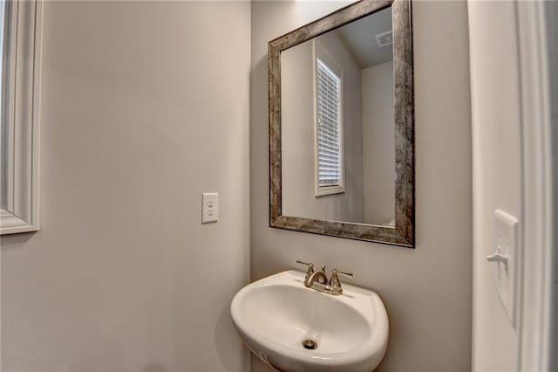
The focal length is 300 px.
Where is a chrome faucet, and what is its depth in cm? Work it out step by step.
Pixel: (323, 279)
Edge pixels: (296, 262), (342, 287)
Apparent size = √((342 - 296)² + (287 - 262)²) = 52 px
Physical size ≈ 16.6 cm
Distance from the camera = focal length × physical size / apparent size = 300 × 16.6 / 52 = 95.8 cm
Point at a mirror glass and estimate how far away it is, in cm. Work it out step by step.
Pixel: (341, 125)
Edge pixels: (334, 219), (346, 24)
Apparent size = √((346 - 334)² + (219 - 24)²) = 195 px
Physical size ≈ 66.9 cm
Distance from the camera = focal length × physical size / apparent size = 300 × 66.9 / 195 = 102.9 cm
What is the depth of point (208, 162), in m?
1.053
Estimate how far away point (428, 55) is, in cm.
81.9
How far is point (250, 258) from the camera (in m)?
1.211
